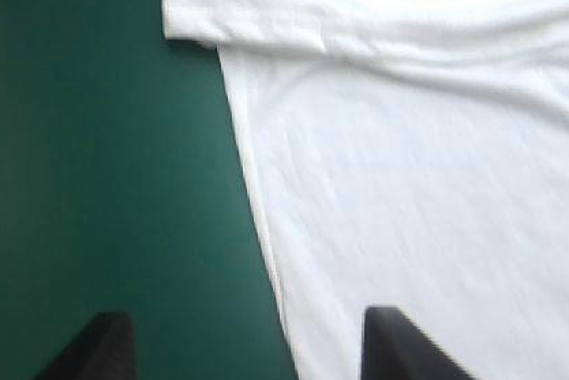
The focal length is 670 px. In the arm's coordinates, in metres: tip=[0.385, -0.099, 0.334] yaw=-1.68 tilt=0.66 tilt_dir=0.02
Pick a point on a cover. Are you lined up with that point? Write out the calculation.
Cover: at (438, 172)
Spot straight below the gripper: (297, 374)
Error right in the image ≈ 0.087 m
Error up in the image ≈ 0.108 m
Image right, in the arm's axes = (cos(yaw), sin(yaw)) = (cos(-1.68), sin(-1.68)) = (-0.109, -0.994)
Image up, in the arm's axes = (-sin(yaw), cos(yaw)) = (0.994, -0.109)
Move = error right × image right + error up × image up = 0.087 × (-0.109, -0.994) + 0.108 × (0.994, -0.109) = (0.098, -0.098) m
Target = tip + move = (0.385, -0.099) + (0.098, -0.098) = (0.483, -0.197) m
Length of the move = √(0.098² + (-0.098)²) = 0.139 m
Lined up (within 0.02 m)? 0.139 ≥ 0.02, so no
